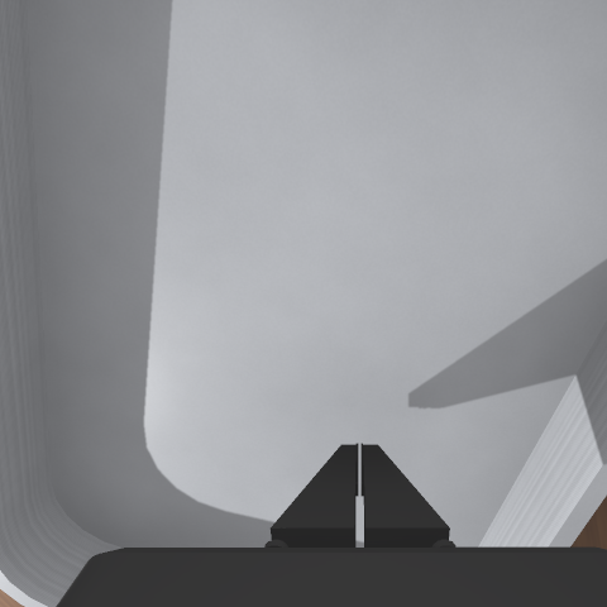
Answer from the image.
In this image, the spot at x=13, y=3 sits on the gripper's left.
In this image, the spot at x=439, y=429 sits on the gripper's right.
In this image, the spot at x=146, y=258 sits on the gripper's left.
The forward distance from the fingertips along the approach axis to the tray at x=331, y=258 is 0.9 cm.
